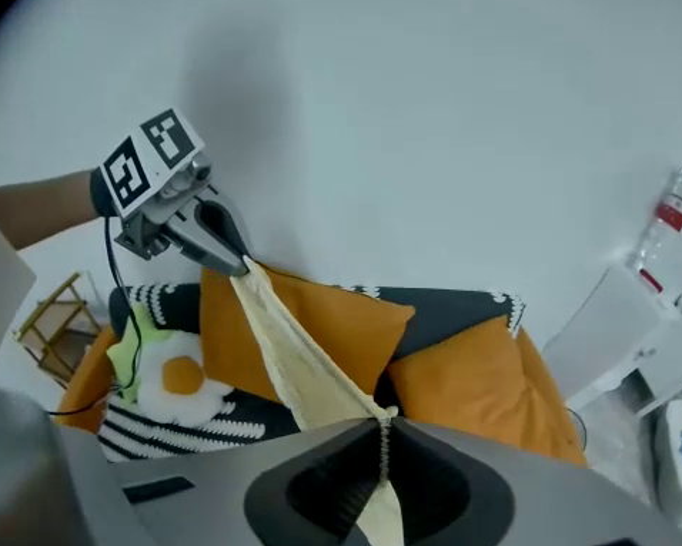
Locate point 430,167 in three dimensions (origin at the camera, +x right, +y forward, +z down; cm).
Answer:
(19.0, 44.8, -24.5)

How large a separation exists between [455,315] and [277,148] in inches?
25.12

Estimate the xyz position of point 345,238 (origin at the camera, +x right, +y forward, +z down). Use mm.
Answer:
(12, 569, -89)

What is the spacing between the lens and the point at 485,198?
1.504 ft

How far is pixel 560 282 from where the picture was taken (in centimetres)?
53.3

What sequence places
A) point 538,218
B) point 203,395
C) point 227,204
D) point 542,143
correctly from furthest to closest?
point 203,395 → point 538,218 → point 542,143 → point 227,204

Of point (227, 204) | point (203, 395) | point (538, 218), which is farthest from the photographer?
point (203, 395)

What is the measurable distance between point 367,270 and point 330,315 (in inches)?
7.34

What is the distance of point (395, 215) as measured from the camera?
20.51 inches

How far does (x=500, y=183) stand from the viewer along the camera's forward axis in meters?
0.430

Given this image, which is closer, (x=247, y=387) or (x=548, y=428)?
(x=548, y=428)

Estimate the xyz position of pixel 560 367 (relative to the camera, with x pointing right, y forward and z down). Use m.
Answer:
(0.958, 0.592, 0.386)

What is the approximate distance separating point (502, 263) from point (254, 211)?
2.316 feet

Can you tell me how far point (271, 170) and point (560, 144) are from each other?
69.5cm

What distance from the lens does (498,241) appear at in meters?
0.507

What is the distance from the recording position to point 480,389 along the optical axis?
395 millimetres

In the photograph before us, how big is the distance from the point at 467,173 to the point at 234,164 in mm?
539

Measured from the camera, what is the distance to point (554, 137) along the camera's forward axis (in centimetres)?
33.3

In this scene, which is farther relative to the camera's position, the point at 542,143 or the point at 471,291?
the point at 471,291

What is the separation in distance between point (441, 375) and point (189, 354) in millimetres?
776

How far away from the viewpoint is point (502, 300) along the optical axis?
0.554 m

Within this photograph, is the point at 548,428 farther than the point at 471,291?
No

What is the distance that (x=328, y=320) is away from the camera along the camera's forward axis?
0.491 m
